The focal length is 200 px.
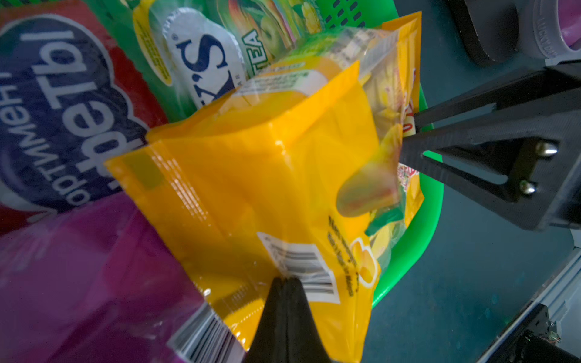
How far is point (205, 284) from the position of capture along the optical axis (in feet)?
0.307

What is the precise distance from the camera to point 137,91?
0.324ft

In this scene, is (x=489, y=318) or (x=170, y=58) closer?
(x=170, y=58)

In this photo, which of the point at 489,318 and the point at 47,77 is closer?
the point at 47,77

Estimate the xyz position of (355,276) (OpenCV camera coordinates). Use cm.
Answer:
(3.0, 4.1, 9.5)

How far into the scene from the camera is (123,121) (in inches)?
3.82

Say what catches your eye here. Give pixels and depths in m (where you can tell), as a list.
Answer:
- yellow-orange bag [251, 176]
- basket [421, 239]: 0.169 m

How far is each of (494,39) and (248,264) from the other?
468 mm

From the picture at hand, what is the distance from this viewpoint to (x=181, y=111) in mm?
102

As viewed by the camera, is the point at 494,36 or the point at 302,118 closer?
the point at 302,118

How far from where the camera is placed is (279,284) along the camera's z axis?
0.087 m

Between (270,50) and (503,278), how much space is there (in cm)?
54.9

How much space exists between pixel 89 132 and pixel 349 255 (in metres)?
0.129

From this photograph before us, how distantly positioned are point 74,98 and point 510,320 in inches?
26.68

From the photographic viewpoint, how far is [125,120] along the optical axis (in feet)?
0.320

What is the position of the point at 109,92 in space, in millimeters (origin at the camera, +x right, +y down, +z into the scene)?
(-86, -39, 94)

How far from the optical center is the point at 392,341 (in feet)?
0.966

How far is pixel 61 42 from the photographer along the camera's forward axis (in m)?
0.086
